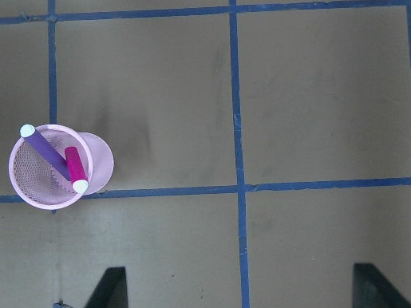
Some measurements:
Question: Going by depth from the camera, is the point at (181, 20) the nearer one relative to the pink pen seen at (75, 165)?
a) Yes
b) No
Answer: b) No

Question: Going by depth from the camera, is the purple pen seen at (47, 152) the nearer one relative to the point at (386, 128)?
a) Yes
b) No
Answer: a) Yes

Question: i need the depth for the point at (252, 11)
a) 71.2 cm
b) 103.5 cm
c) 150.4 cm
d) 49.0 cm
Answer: d) 49.0 cm

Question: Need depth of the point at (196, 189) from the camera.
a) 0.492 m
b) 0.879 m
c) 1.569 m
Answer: a) 0.492 m

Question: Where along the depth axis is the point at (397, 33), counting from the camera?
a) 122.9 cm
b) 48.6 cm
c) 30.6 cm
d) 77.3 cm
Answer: b) 48.6 cm

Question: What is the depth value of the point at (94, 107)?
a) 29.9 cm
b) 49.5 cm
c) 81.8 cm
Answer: b) 49.5 cm

